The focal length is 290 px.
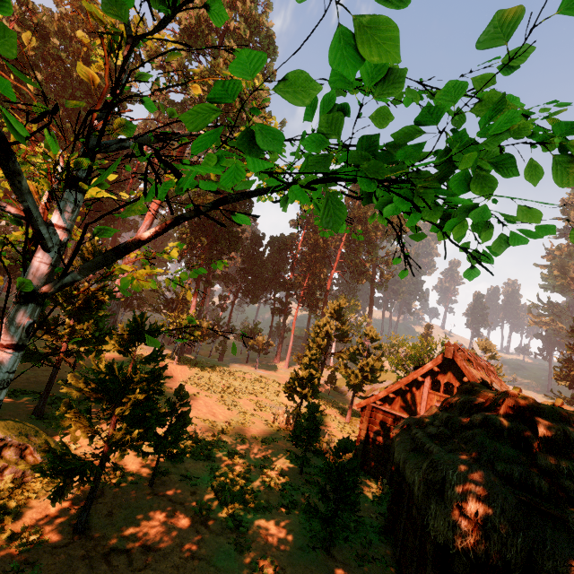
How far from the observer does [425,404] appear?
15508mm

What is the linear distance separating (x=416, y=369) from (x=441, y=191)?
644 inches

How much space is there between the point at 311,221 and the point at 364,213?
422 inches

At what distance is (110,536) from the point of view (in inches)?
323

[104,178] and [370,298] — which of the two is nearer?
[104,178]

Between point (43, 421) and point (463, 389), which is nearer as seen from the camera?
point (463, 389)

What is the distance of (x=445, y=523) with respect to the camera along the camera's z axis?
624 cm

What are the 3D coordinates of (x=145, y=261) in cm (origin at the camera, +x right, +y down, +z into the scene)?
(-355, -64, 720)

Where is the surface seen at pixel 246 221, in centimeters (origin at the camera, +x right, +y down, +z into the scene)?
(-49, -78, 346)

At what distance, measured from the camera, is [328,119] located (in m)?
3.24

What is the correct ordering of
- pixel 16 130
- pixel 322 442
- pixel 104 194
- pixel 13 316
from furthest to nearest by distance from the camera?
pixel 322 442, pixel 104 194, pixel 13 316, pixel 16 130

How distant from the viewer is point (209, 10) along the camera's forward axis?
3561mm

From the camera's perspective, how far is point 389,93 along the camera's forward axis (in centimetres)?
304

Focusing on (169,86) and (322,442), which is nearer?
(169,86)

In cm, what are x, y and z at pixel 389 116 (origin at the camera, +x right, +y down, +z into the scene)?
(112, -187, 314)

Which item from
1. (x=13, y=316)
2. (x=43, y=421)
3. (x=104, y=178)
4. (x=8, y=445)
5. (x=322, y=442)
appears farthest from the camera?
(x=322, y=442)

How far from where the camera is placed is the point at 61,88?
33500 mm

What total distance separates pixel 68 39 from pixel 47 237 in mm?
42866

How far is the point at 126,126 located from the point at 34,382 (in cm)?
2002

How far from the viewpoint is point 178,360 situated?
102ft

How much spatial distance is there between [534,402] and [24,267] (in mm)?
11753

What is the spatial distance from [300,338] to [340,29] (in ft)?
246

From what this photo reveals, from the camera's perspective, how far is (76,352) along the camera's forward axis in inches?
575
